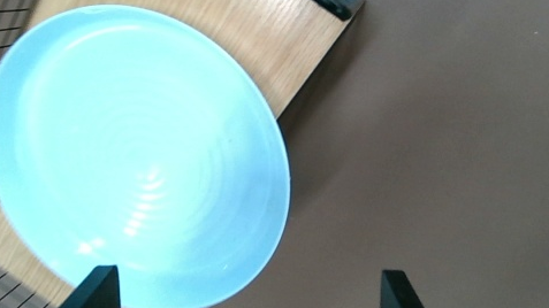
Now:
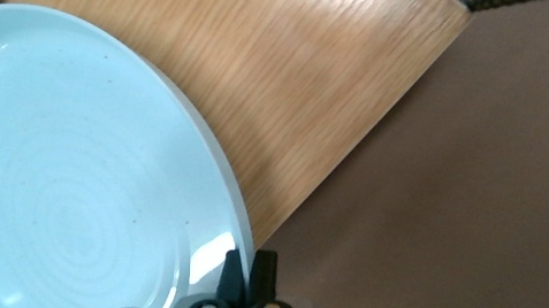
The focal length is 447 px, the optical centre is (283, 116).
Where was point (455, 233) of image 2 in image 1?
[390, 169]
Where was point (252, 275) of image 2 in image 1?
on the gripper
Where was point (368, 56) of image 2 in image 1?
[289, 43]
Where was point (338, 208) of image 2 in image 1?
[299, 157]
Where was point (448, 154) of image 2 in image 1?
[380, 107]
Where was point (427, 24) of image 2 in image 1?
[324, 20]
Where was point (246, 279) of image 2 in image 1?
on the gripper
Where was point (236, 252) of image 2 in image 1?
on the gripper
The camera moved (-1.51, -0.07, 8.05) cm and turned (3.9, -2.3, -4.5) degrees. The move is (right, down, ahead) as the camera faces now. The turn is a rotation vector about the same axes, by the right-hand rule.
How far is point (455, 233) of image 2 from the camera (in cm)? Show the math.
Match in image 1: (390, 169)
Lens distortion: small
Corrected for the turn = (390, 169) rotated by (-3.9, 2.3, 4.5) degrees = (405, 210)
Shift in x = 405 - 455 = -50 px
Pixels from centre = 405 - 283 = 122 px
Depth = (focal length * move right - pixels from centre * move ahead) / shift = (447 * (-1.51) - 122 * 8.05) / (-50) = (-674.97 - 982.1) / (-50) = -1657.07 / (-50) = 33.1 cm
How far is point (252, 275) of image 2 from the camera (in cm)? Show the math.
Match in image 1: it moves with the camera, so can't triangulate
Estimated depth ~ 14.0 cm
